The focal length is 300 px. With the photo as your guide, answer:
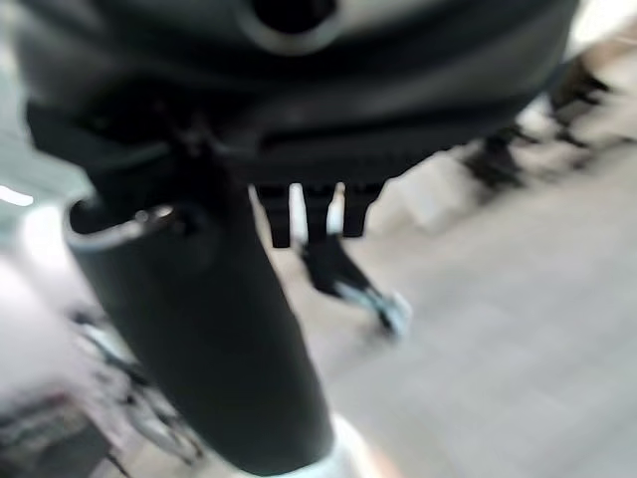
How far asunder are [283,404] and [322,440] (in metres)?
0.046

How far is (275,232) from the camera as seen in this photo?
11.8cm

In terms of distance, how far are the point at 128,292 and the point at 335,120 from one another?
0.062 metres

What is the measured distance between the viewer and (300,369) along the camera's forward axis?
14.0 cm

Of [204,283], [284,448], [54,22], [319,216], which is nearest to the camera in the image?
[54,22]

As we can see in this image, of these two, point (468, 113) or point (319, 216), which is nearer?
point (468, 113)

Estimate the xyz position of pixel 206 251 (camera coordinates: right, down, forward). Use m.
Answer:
(-0.027, 0.001, 0.072)

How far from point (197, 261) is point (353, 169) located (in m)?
0.043

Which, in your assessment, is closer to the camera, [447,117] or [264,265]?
[447,117]

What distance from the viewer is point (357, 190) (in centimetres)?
10.4

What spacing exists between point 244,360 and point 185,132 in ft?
0.207

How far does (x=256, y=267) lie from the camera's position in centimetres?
8.0

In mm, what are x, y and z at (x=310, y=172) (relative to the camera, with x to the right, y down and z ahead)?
(-2, -18, 69)

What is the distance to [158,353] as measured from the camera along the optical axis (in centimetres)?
8.0

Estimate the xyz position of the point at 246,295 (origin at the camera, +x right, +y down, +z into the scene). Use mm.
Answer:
(-19, 12, 80)

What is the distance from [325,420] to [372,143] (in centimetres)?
15.5

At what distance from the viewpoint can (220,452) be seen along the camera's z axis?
0.471ft

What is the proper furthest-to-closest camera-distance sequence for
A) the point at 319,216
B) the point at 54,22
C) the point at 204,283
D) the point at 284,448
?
the point at 284,448 > the point at 319,216 > the point at 204,283 > the point at 54,22

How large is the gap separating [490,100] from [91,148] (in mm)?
80

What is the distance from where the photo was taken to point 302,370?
0.142 m

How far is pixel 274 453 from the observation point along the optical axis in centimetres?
14.7

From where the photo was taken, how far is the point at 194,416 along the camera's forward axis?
13.1 centimetres

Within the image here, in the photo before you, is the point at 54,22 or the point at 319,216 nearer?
the point at 54,22
